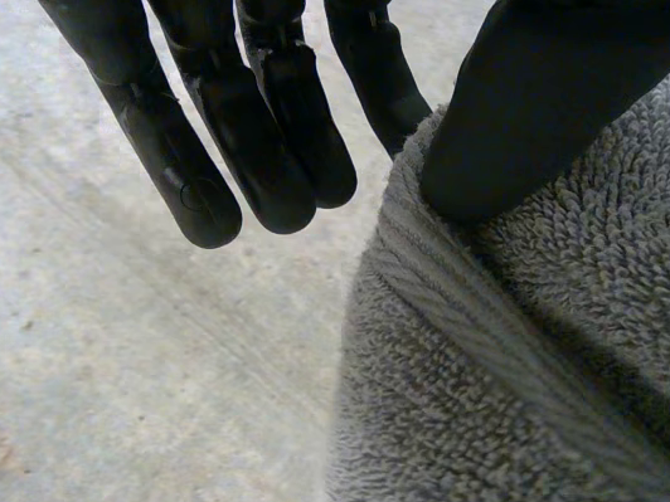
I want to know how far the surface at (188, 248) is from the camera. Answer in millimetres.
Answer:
That's 672 millimetres.
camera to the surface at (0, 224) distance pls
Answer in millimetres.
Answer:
Around 599 millimetres.
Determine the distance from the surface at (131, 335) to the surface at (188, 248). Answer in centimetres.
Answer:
Somewhere around 13.2 centimetres.
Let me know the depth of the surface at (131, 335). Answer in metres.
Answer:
It's roughly 0.622 metres from the lens.
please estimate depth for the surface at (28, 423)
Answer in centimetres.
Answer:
Looks like 56.3 centimetres.
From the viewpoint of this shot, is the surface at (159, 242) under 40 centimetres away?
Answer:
No
